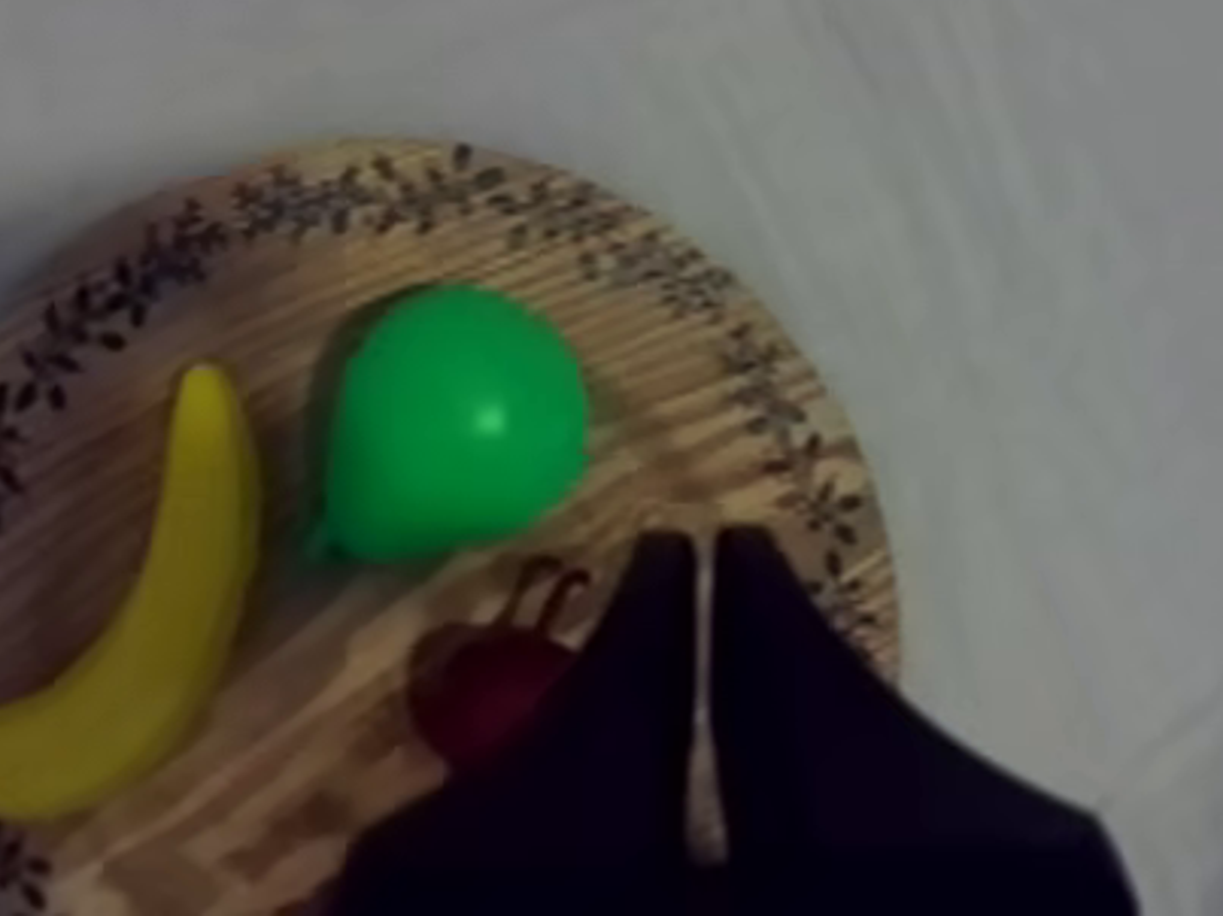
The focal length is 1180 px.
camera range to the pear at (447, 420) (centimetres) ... 30
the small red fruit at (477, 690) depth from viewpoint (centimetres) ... 32
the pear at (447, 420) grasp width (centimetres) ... 7
